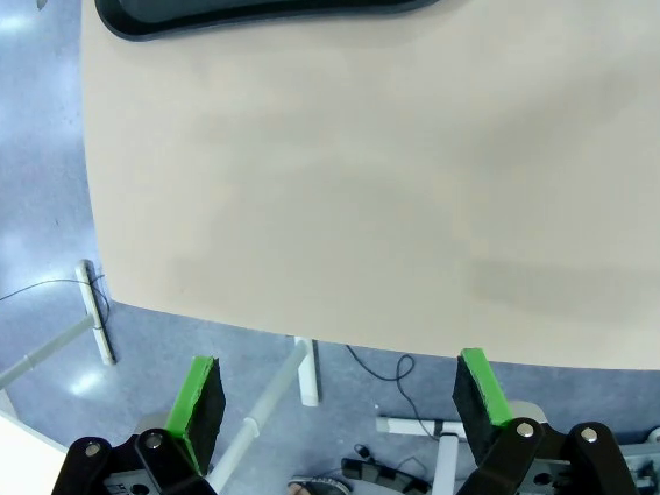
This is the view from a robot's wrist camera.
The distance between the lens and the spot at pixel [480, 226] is 229 mm.
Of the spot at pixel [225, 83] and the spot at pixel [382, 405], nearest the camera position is the spot at pixel [225, 83].
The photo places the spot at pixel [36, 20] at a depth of 1258 mm.
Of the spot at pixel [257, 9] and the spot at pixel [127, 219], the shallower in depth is the spot at pixel [257, 9].
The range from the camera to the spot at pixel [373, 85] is 221 mm.
